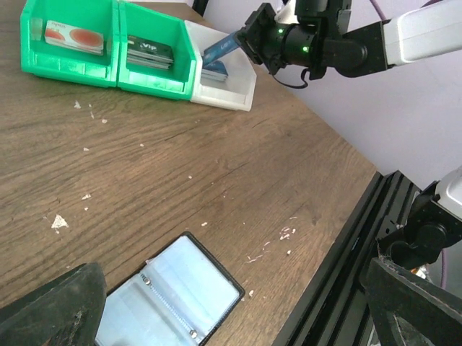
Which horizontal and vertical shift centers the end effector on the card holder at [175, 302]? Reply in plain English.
Shift 6.2 cm left and 17.3 cm down.
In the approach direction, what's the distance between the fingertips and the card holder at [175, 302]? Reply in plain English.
Estimated 14.0 cm.
